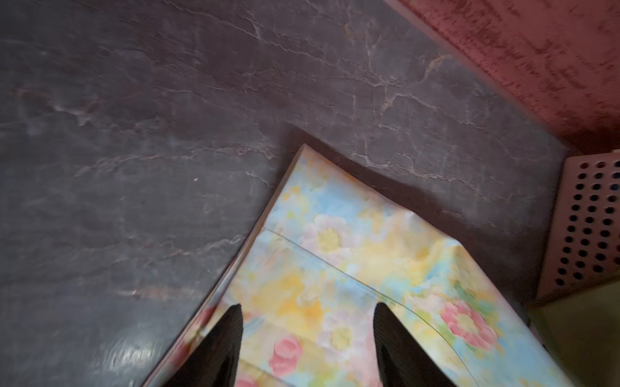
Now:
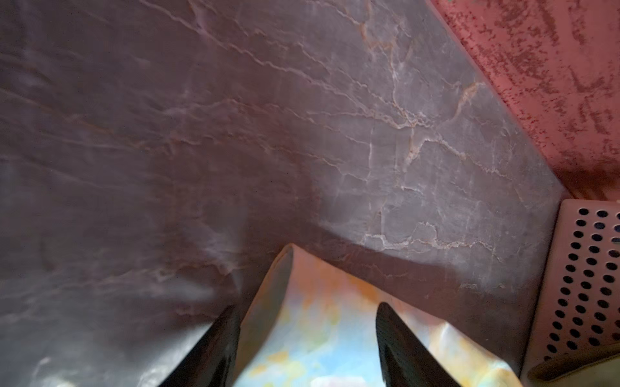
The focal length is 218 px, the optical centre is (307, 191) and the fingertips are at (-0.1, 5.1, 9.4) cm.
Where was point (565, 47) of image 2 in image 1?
[508, 20]
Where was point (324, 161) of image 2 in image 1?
[322, 103]
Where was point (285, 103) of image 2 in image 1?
[299, 70]
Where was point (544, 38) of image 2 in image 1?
[491, 16]
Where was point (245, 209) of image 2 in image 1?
[279, 125]
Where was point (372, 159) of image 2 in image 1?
[355, 105]
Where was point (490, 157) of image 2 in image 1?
[463, 111]
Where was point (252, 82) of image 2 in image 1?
[281, 59]
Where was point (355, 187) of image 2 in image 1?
[344, 121]
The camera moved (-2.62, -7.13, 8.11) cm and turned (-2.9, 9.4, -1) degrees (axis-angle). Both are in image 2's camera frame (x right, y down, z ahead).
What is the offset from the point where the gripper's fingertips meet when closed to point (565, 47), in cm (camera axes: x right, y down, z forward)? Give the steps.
Same point in image 1: (508, 20)
Lens distortion: small
Without the rotation = (508, 20) rotated by (2.9, -9.4, 1) degrees = (459, 28)
Shift in x = 459 - 565 = -106 px
Pixels from centre = 459 - 307 = 152 px
Depth = (focal length * move right - pixels from centre * move ahead) / shift = (218 * (-2.62) - 152 * 8.11) / (-106) = (-571.16 - 1232.72) / (-106) = -1803.88 / (-106) = 17.0 cm
Right of the camera: about 20.1 cm
Down from the camera: about -10.6 cm
Offset = (right, down, depth) - fingertips = (20.1, -10.6, 17.0) - (-0.1, 5.1, 9.4) = (20.2, -15.7, 7.6) cm
Is that point where the fingertips would close? no
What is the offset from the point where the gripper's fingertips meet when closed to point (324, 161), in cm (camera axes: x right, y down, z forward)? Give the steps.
Same point in image 1: (322, 103)
Lens distortion: small, but non-square pixels can throw off triangulation
Estimated depth: about 11.7 cm
Right of the camera = (x - centre x) * depth / focal length = (324 - 307) * 11.7 / 218 = 0.9 cm
Down from the camera = (y - centre y) * depth / focal length = (161 - 191) * 11.7 / 218 = -1.6 cm
Offset = (right, down, depth) - fingertips = (0.9, -1.6, 11.7) - (-0.1, 5.1, 9.4) = (1.0, -6.7, 2.3) cm
Is that point where the fingertips would close? no
